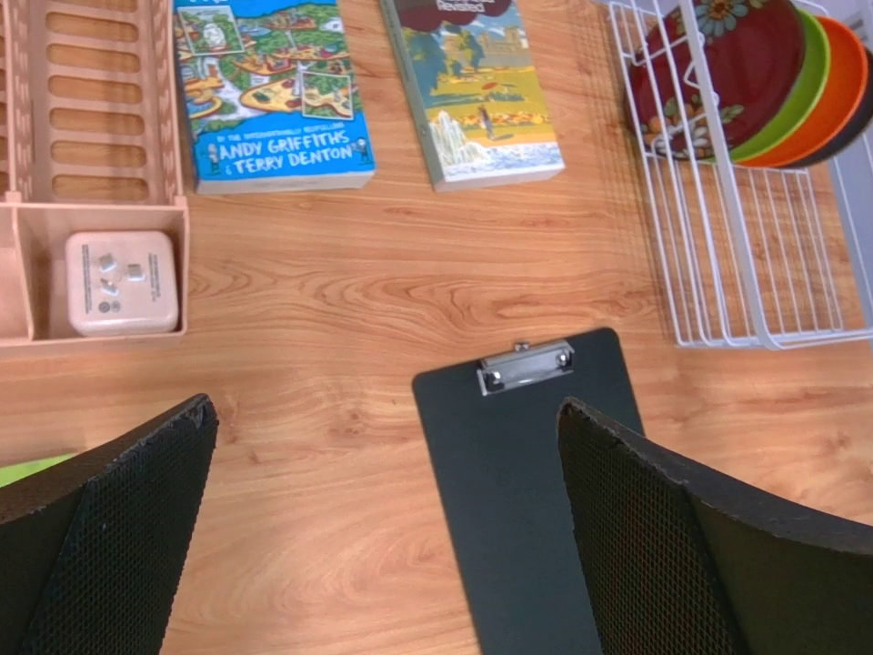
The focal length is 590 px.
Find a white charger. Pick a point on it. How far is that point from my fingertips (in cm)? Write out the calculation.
Where the fingertips would meet: at (384, 408), depth ≈ 14.9 cm
White charger: at (118, 262), depth ≈ 32.8 cm
Ahead = object depth - fingertip depth = 32.8 - 14.9 = 17.9 cm
Right of the fingertips ≈ -14.9 cm
Down from the fingertips ≈ -5.8 cm
Total distance = √(ahead² + right² + down²) = √(17.9² + (-14.9)² + (-5.8)²) = 24.0 cm
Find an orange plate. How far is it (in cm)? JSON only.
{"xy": [841, 96], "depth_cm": 56.1}
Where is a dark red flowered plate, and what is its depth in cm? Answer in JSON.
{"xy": [753, 28], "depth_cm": 52.4}
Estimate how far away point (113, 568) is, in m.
0.093
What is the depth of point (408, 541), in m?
0.432
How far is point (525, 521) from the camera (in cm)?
47.3
